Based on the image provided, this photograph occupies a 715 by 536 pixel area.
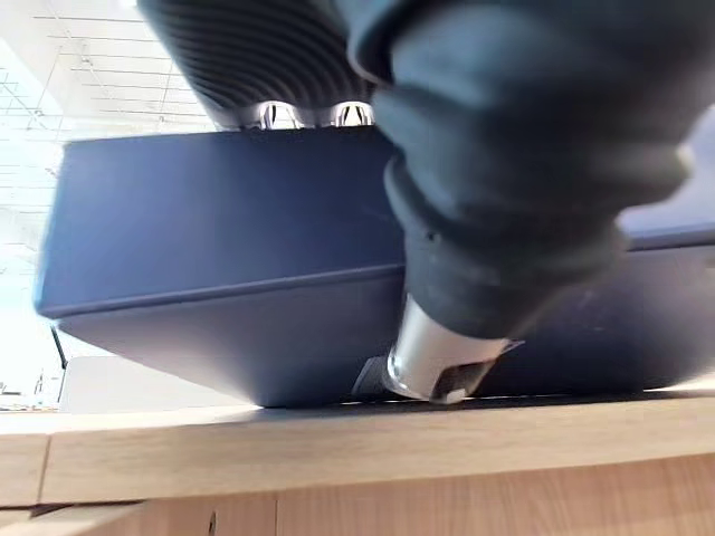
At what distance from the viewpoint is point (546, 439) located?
0.105 metres

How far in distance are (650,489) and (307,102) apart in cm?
17.3

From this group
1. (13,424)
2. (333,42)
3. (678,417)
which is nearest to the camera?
(333,42)

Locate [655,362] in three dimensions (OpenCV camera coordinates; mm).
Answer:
(111, 33, 131)

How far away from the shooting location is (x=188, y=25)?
0.057 meters

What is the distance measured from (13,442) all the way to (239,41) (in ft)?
0.346

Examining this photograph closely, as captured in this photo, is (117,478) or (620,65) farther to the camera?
(117,478)

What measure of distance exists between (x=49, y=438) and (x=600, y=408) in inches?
6.01

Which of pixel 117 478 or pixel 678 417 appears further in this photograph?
pixel 678 417

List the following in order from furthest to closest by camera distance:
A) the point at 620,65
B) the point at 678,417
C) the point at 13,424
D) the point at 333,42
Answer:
1. the point at 678,417
2. the point at 13,424
3. the point at 333,42
4. the point at 620,65

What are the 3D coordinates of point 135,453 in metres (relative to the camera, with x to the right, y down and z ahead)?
(-0.061, 0.047, 0.089)

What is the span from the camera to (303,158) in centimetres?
8.7

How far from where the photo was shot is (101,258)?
0.077 m

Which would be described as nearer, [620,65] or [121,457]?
[620,65]

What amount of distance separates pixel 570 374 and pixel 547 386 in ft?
0.038

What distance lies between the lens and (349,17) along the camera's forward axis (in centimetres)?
4.7

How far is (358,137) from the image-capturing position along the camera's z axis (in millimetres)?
90

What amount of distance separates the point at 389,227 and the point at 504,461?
0.080 metres

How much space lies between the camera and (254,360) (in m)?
0.108

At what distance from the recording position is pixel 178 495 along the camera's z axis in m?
0.091

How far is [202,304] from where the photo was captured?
0.079m

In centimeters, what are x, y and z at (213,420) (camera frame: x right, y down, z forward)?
(-4.6, 4.2, 10.0)

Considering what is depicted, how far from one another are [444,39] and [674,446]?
13.4 centimetres
